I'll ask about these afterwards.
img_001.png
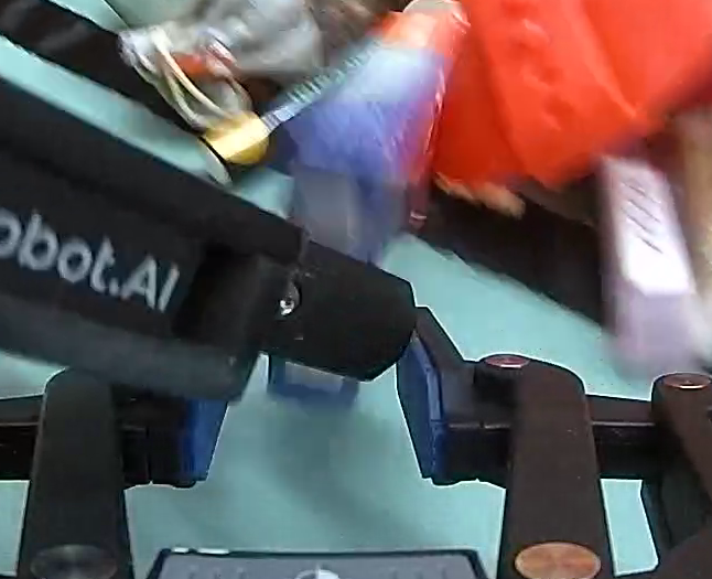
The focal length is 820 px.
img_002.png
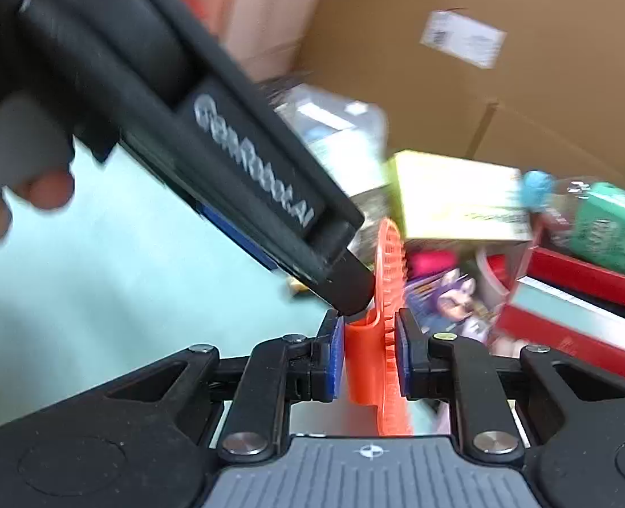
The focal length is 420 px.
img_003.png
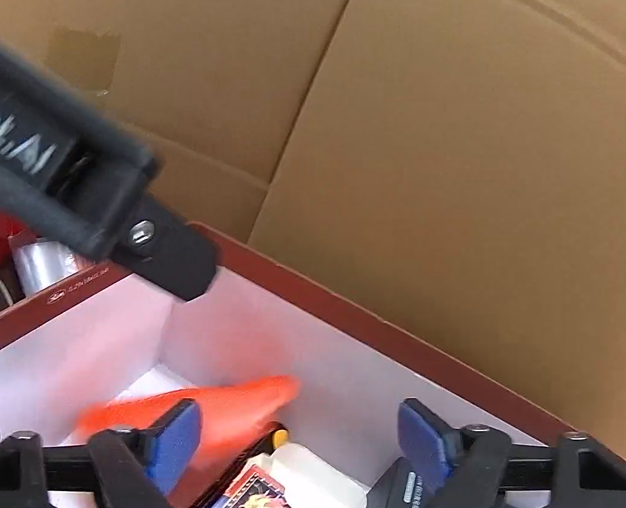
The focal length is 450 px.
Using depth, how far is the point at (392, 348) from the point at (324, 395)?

It comes to 52 millimeters.

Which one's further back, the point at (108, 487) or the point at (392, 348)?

The farther one is the point at (392, 348).

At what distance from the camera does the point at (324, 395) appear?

It's 252 millimeters away.

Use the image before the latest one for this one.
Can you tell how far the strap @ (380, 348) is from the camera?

It's 129 millimeters away.

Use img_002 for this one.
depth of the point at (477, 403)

69 millimeters or so.

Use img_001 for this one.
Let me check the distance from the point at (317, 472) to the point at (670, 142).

Roughly 132 millimeters in a straight line.

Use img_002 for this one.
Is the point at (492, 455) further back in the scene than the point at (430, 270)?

No

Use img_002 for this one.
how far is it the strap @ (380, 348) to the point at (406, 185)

Approximately 189 millimeters.

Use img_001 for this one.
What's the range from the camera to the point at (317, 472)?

Looks like 177 millimeters.

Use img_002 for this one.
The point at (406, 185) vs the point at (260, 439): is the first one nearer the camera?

No

